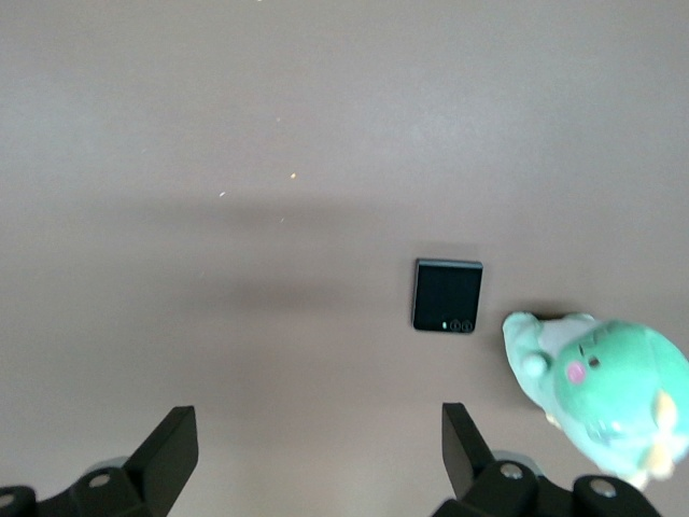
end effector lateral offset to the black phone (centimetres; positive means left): -12.7
